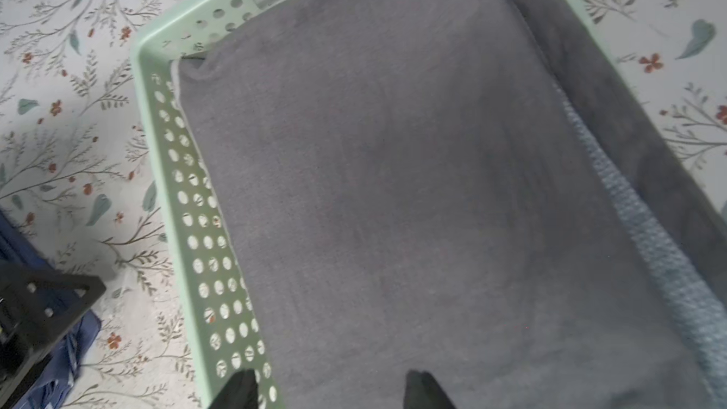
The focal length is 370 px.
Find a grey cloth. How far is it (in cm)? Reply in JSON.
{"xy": [432, 242], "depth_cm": 19.3}
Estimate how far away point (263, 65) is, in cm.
22.4
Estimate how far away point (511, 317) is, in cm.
17.1
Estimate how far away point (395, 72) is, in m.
0.209
